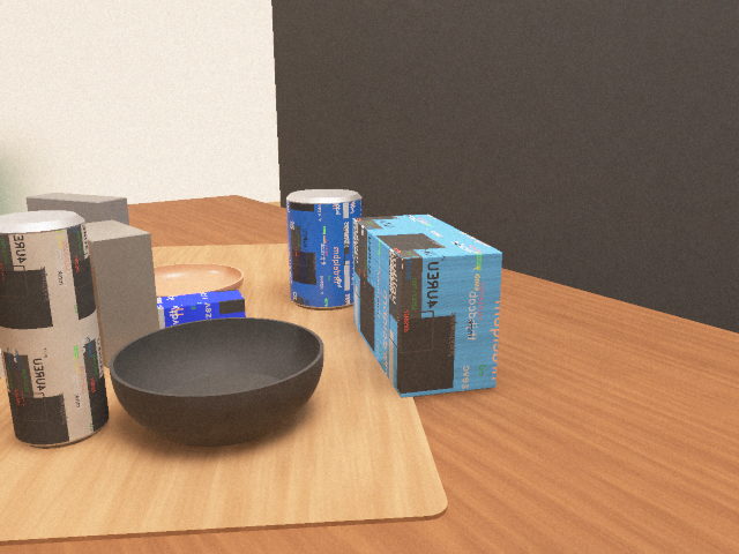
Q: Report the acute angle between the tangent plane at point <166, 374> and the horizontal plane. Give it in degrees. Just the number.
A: 53
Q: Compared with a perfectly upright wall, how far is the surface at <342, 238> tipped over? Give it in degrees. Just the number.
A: 0
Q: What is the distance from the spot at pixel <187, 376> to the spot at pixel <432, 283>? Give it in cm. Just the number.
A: 18.5
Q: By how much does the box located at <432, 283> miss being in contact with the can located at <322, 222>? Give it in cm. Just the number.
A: 4.4
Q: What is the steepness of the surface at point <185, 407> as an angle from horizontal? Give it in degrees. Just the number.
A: 85
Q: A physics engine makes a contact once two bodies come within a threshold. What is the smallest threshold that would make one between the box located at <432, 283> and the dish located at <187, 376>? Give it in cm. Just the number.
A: 5.2
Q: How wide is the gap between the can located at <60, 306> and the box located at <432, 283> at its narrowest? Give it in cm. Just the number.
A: 18.8
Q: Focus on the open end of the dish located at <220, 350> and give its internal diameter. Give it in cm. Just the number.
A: 12.7
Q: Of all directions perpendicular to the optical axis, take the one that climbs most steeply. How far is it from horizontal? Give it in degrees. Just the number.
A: 75
